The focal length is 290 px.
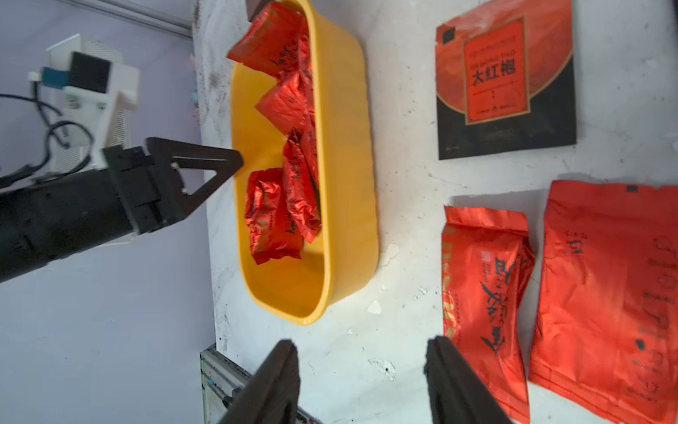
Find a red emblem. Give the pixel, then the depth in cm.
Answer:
(505,71), 15.4 cm

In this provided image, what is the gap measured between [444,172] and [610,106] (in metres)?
0.092

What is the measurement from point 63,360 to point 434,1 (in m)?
0.784

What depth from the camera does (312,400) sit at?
0.349 meters

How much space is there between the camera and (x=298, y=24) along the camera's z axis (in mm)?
235

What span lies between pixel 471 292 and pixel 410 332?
7.5cm

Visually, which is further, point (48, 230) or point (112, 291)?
point (112, 291)

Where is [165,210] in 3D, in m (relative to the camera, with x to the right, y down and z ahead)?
(-0.135, -0.002, 0.239)

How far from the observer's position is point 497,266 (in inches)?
6.15

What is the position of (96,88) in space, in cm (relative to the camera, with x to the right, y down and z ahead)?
(-19.7, -9.6, 24.4)

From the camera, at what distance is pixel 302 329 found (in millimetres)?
358

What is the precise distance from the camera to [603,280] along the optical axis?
123 mm

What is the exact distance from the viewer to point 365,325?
270mm

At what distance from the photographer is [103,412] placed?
2.012 feet

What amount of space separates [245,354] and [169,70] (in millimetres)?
633

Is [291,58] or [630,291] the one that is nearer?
[630,291]

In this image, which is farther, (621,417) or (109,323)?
(109,323)

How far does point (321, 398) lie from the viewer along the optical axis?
335 mm
